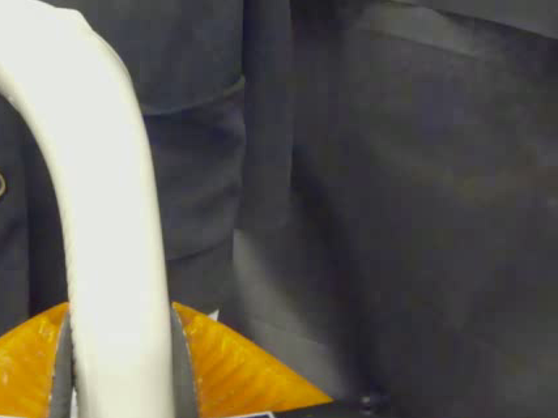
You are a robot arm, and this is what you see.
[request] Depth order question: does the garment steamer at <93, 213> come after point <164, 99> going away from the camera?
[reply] no
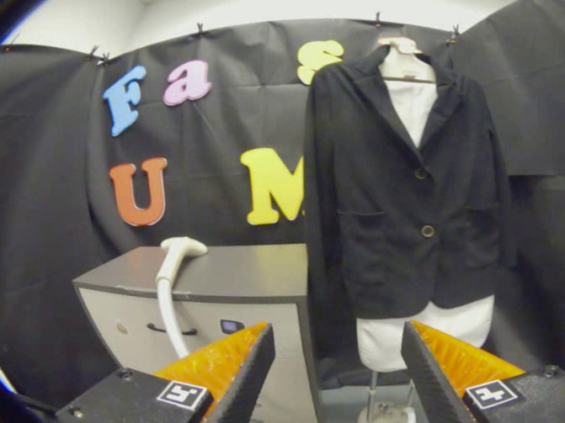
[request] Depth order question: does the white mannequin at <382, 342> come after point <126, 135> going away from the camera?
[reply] no
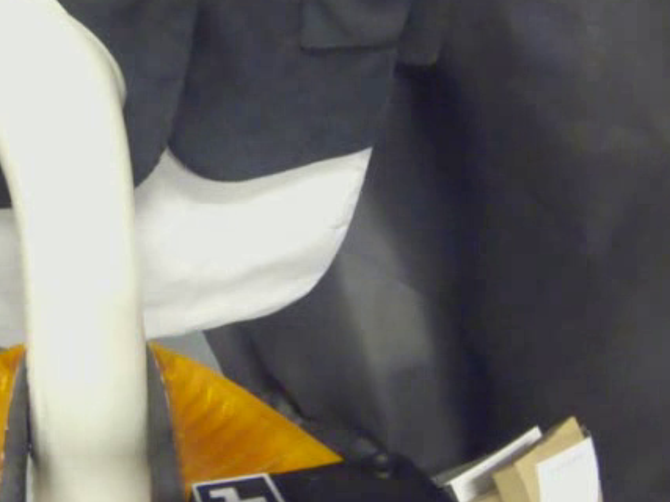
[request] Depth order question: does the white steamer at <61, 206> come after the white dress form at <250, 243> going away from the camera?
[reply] no
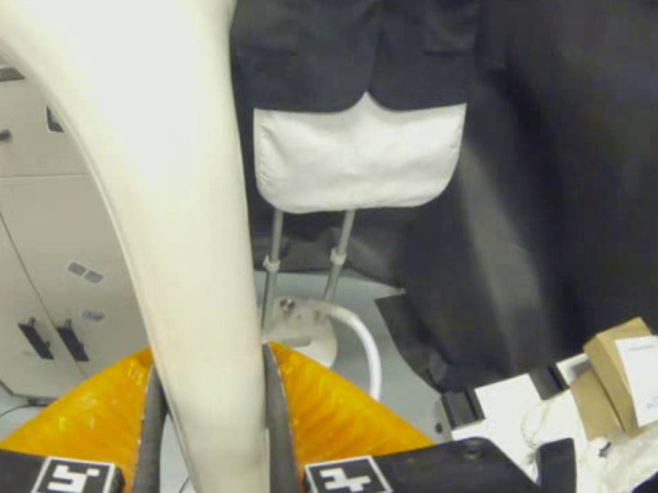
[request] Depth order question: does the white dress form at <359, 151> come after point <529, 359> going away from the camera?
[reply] no
